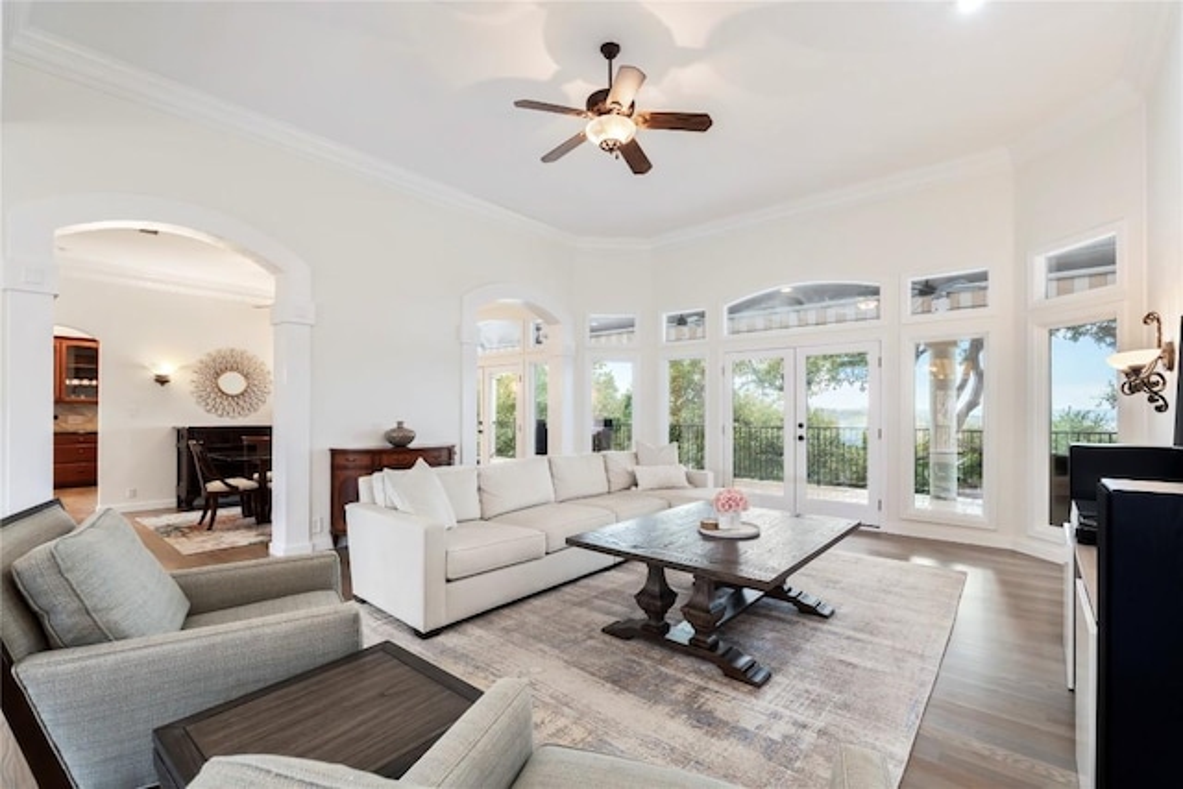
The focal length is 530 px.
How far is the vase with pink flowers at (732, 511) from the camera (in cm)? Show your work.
Edge pixels: (730, 487), (730, 529)
Physical span ≈ 25.4 cm
Apparent span = 529 − 487 = 42 px
Distance = focal length × physical span / apparent span = 530 × 25.4 / 42 = 320.5 cm
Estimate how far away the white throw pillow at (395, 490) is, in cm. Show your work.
Edge pixels: (397, 469), (397, 510)
Physical span ≈ 25.5 cm
Apparent span = 510 − 469 = 41 px
Distance = focal length × physical span / apparent span = 530 × 25.5 / 41 = 329.6 cm
